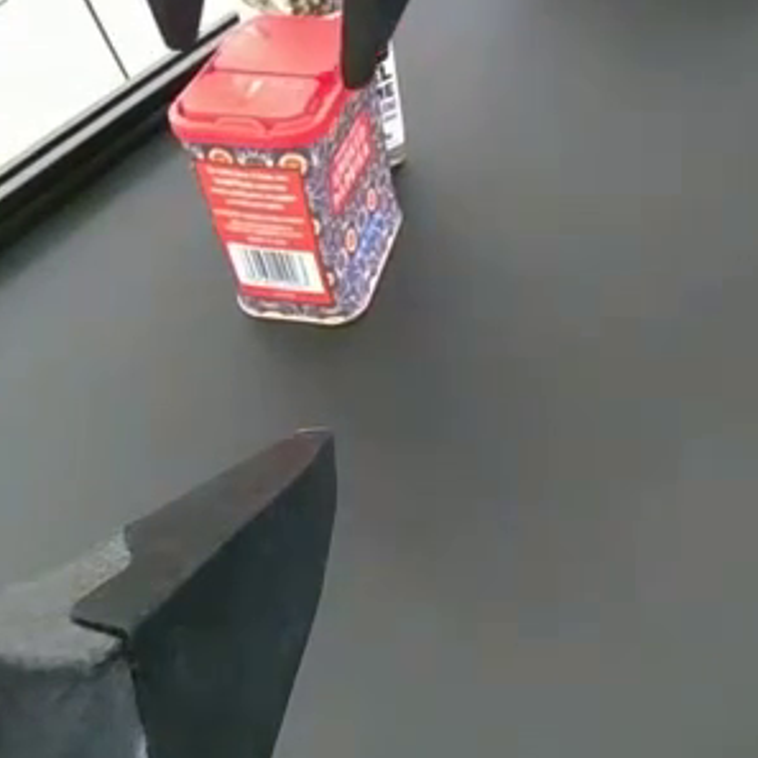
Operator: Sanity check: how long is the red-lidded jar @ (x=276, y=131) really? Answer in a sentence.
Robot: It's about 0.099 meters long.
